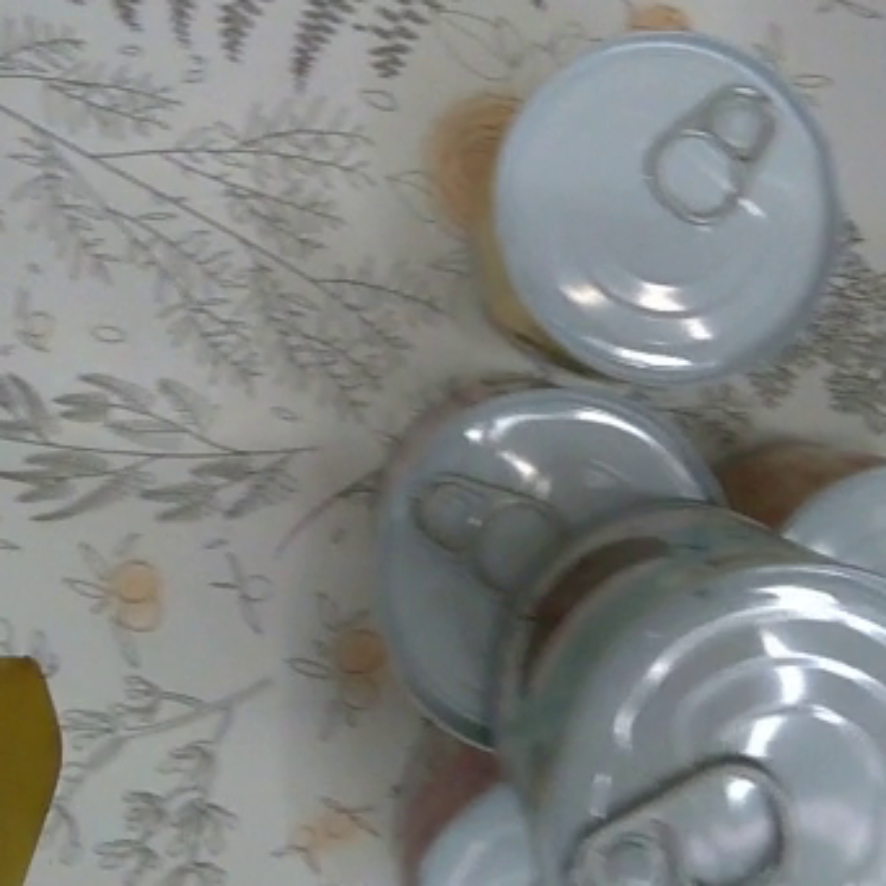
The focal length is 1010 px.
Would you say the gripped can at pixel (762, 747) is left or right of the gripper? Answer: right
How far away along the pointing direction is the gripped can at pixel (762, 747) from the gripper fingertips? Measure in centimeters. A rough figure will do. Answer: 3
